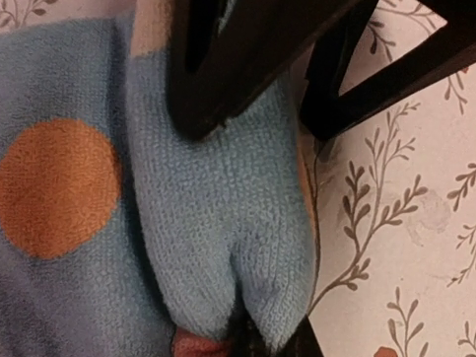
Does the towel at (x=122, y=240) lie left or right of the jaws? left
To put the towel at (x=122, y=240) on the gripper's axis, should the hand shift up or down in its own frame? up
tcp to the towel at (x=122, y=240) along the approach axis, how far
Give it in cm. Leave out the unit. 1.0
